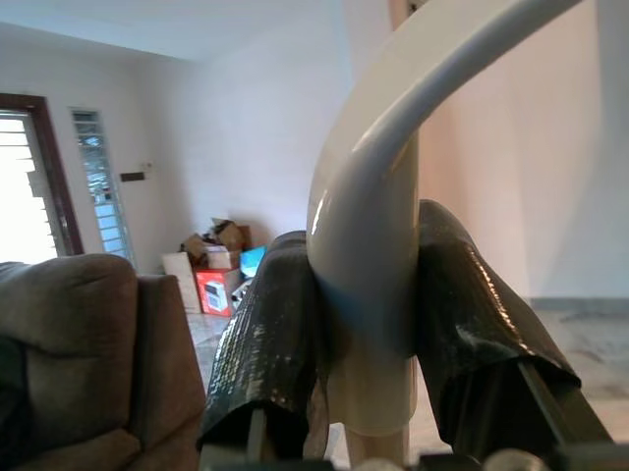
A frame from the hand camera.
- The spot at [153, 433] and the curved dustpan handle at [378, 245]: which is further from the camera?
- the spot at [153, 433]
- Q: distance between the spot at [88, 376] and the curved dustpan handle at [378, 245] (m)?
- 0.966 m
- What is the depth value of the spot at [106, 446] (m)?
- 0.827 m
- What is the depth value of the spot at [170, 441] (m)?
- 0.913 m
